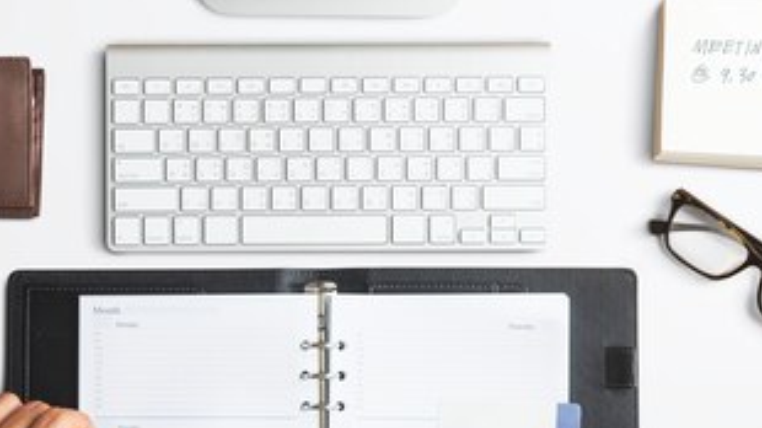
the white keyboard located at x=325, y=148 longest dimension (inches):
10.8
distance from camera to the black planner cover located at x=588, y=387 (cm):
112.4
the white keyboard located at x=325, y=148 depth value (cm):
112.3
